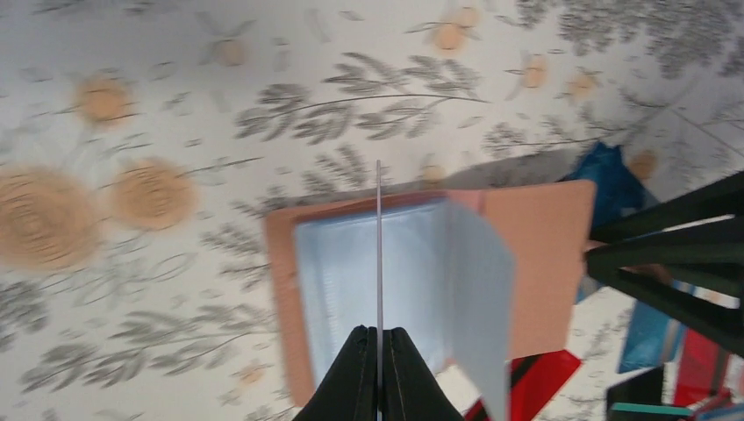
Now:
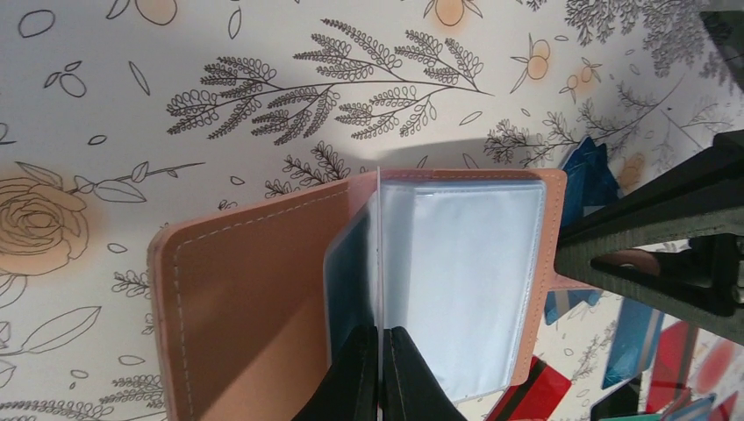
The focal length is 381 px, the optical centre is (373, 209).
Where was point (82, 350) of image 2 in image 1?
[180, 283]
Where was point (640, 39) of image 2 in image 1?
[643, 46]
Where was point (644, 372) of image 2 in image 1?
[667, 363]
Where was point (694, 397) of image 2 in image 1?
[736, 399]
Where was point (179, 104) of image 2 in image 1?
[242, 118]
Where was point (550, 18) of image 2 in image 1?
[545, 36]
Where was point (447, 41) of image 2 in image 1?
[447, 62]
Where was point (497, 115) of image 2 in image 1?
[494, 119]
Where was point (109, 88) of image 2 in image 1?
[200, 109]
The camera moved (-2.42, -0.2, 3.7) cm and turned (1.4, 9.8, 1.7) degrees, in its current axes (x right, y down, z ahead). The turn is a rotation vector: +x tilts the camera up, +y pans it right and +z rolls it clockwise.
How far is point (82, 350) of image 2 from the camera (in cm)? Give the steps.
In image 1: (180, 283)
Lens distortion: small
With the camera's turn undone = (180, 283) rotated by (-1.4, -9.8, -1.7) degrees = (91, 309)
Disparity in y = 309 - 350 = -41 px
Pixels from centre = 309 - 209 = 100 px
Depth = (focal length * move down - pixels from centre * move ahead) / disparity = (381 * (-0.2) - 100 * 3.7) / (-41) = (-76.2 - 370) / (-41) = -446.2 / (-41) = 10.9 cm
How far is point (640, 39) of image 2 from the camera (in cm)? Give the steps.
In image 1: (643, 46)
Lens distortion: small
With the camera's turn undone = (643, 46) rotated by (-1.4, -9.8, -1.7) degrees = (549, 65)
Disparity in x = 549 - 640 = -91 px
Pixels from centre = 549 - 373 = 176 px
Depth = (focal length * move right - pixels from centre * move ahead) / disparity = (381 * (-2.42) - 176 * 3.7) / (-91) = (-922.02 - 651.2) / (-91) = -1573.22 / (-91) = 17.3 cm
